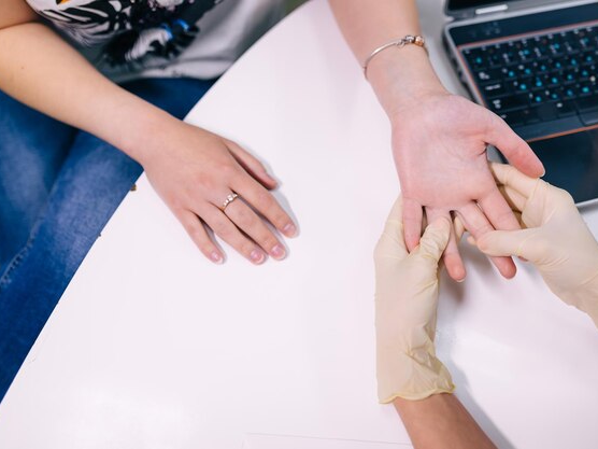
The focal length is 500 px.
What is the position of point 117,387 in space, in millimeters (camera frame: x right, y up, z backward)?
(-181, -162, -503)

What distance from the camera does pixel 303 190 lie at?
0.59m

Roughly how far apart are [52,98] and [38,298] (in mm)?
281

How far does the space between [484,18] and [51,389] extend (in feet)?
2.21

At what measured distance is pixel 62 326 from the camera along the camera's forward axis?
0.53 metres

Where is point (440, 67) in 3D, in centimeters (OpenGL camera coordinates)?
(19, 21, -66)

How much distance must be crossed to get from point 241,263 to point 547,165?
370 mm

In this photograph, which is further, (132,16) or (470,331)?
(132,16)

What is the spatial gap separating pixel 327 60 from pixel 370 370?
0.41 m

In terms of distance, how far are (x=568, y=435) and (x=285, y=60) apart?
537mm

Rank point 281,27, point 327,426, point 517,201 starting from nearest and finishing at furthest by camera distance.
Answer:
point 327,426 < point 517,201 < point 281,27

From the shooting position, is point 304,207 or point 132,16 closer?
point 304,207

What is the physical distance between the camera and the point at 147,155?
65 cm

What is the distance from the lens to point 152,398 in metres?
0.49

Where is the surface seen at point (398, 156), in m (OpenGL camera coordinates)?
(0.12, 0.08, -0.59)

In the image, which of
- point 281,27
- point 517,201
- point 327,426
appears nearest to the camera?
point 327,426

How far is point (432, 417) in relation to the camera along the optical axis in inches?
18.1

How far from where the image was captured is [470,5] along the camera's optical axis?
659 millimetres

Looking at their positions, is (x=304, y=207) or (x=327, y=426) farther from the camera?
(x=304, y=207)

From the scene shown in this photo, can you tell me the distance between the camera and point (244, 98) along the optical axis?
25.5 inches

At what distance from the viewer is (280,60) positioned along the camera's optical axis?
669mm

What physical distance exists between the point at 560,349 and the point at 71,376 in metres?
0.49

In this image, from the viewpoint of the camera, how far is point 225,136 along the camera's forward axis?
636mm
